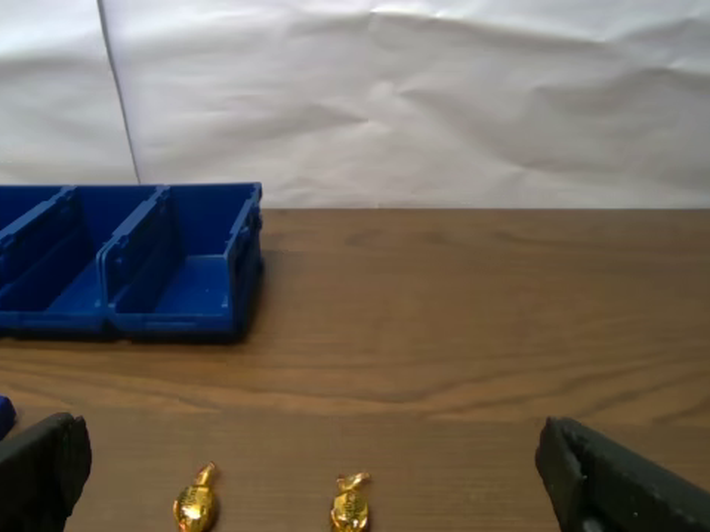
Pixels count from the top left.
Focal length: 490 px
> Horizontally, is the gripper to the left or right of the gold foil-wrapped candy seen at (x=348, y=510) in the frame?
Left.
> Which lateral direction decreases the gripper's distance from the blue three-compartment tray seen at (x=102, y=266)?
Left.
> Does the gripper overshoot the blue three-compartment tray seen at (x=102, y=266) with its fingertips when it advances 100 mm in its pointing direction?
No.
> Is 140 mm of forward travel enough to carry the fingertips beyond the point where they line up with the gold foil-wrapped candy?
Yes.
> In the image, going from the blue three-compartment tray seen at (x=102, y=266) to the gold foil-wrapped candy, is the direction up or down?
Down.
